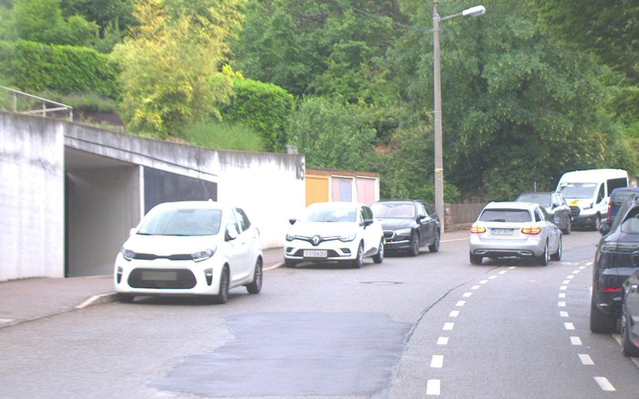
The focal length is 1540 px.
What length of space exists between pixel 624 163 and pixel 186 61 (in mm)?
36478

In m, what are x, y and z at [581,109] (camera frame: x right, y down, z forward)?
(11.67, -4.01, 68.98)

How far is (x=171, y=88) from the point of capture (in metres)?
41.4

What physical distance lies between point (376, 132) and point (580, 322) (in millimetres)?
46089

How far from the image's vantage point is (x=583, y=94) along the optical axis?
67.7 metres

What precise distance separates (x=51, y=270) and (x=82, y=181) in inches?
292

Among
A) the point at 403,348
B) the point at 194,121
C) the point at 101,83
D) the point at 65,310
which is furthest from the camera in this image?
the point at 101,83

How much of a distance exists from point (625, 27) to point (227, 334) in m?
7.11

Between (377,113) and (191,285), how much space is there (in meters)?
54.4

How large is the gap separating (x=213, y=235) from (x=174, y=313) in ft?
5.18

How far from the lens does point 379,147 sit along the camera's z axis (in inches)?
2918

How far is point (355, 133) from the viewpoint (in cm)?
6800

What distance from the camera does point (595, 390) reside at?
13.3 m

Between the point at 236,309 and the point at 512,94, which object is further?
the point at 512,94

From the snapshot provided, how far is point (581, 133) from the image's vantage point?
222 feet

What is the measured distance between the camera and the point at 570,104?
7063cm

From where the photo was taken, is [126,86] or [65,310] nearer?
[65,310]

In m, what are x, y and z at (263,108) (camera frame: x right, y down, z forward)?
(-1.65, -2.67, 45.58)

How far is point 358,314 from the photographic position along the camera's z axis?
21.1 metres

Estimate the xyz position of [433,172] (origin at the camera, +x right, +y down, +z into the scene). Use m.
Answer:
(5.19, -1.21, 70.53)

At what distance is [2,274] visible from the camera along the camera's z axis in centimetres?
2467

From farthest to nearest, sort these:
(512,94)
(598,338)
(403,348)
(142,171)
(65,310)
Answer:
(512,94), (142,171), (65,310), (598,338), (403,348)

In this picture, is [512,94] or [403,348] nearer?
[403,348]
